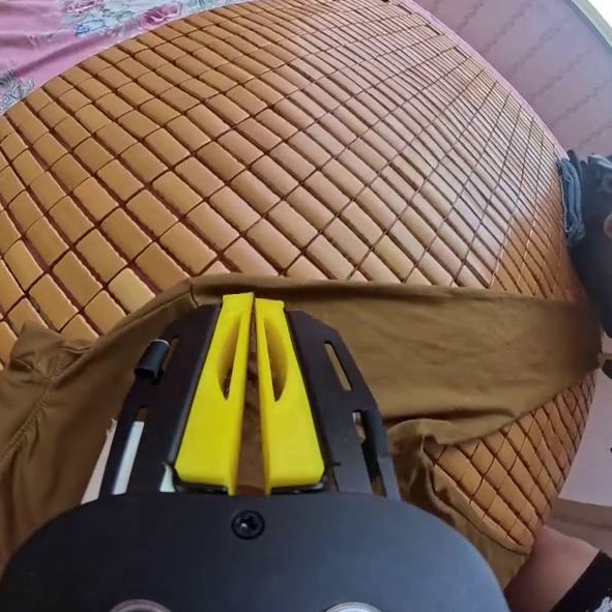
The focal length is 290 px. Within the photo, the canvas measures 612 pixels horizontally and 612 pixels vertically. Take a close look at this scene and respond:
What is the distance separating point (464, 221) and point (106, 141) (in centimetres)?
38.7

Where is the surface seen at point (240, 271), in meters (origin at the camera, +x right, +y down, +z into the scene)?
(-0.049, -0.026, 0.215)

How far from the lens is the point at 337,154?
0.887 feet

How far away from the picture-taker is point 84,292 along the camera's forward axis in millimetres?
172

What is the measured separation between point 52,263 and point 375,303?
260 mm

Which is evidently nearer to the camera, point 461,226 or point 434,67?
point 461,226

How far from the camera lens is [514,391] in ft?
0.890

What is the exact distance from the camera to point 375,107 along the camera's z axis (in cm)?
30.8

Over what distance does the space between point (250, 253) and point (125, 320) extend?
0.105 meters

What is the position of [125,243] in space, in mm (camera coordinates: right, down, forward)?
(-134, -47, 188)

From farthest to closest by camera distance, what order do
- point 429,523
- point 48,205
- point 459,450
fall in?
point 459,450 > point 48,205 > point 429,523

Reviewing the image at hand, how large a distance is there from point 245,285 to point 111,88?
0.261 metres

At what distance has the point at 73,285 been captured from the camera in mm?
169

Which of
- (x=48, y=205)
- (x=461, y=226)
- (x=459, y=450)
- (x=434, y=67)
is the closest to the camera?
(x=48, y=205)

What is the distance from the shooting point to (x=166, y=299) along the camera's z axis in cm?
17.5

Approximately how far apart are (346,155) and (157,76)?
0.221m

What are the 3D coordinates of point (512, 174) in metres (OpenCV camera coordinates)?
(0.348, -0.209, 0.392)

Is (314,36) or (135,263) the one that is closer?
(135,263)

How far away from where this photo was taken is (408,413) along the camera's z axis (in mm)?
217

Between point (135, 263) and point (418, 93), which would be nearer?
point (135, 263)

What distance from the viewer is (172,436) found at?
0.208 feet

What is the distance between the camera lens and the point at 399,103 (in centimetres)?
32.6

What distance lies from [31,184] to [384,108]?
0.396m
